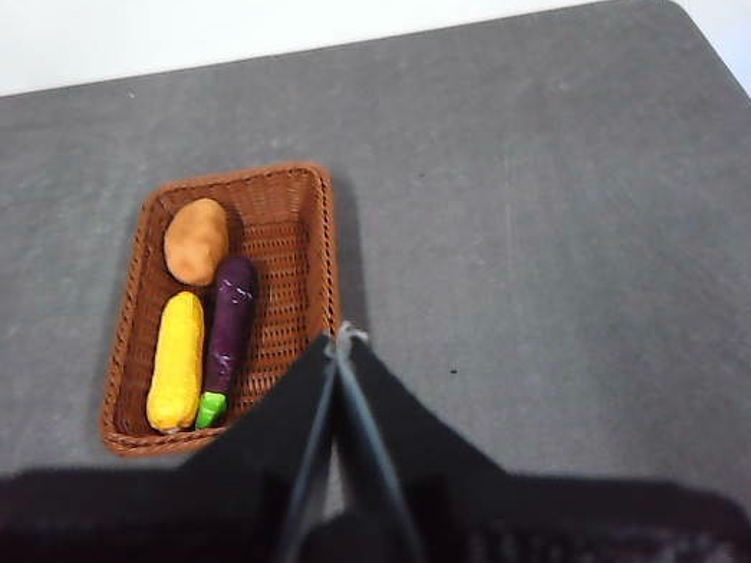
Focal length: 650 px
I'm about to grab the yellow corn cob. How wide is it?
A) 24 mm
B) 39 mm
B)
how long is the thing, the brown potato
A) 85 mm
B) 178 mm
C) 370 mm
A)
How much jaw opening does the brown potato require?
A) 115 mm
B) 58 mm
B)
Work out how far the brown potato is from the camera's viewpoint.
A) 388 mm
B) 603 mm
B)
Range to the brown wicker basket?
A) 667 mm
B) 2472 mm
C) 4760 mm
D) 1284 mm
A)
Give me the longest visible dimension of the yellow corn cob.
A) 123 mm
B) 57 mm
A)
